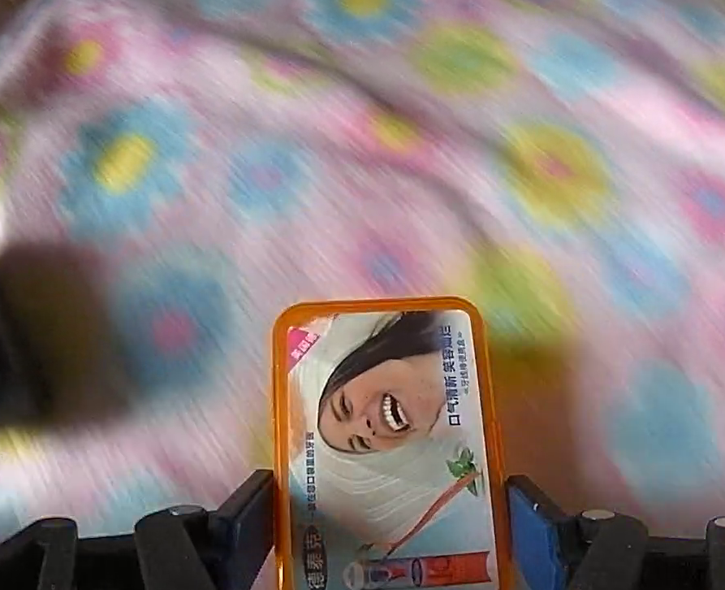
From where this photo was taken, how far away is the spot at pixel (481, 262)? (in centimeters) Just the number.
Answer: 21.3
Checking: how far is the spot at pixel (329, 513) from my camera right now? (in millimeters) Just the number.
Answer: 120
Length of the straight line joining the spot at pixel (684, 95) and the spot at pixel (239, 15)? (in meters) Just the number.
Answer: 0.220
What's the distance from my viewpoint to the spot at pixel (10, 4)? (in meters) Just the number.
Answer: 0.321
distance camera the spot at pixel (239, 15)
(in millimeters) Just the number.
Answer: 276
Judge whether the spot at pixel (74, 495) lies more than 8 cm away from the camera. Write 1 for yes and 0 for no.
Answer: 1
